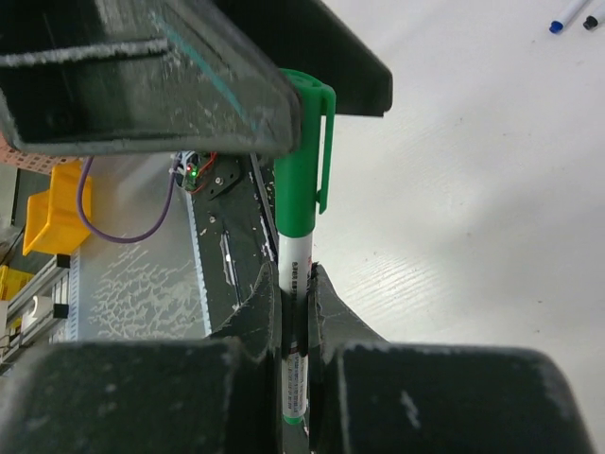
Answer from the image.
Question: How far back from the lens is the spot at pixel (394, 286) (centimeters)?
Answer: Around 32.8 centimeters.

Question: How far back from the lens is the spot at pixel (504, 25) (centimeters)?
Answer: Around 32.3 centimeters.

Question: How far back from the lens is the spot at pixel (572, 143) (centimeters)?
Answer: Around 27.1 centimeters.

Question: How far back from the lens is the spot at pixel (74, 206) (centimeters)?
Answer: Around 70.3 centimeters.

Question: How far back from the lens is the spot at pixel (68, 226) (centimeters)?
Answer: Around 68.6 centimeters.

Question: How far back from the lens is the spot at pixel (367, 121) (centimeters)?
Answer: Around 38.9 centimeters.

